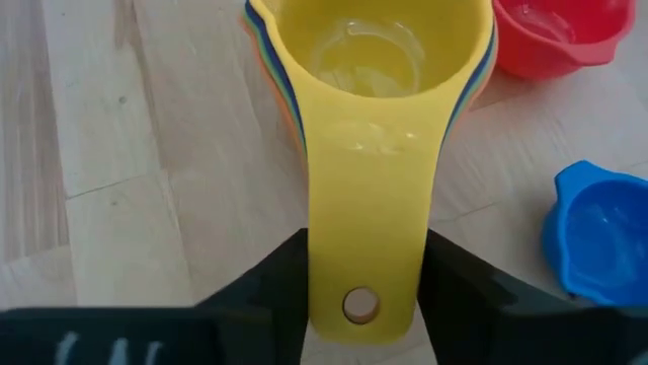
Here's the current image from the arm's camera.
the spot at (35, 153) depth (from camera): 15.1 cm
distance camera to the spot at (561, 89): 16.0 cm
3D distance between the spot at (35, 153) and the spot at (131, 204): 5.4 cm
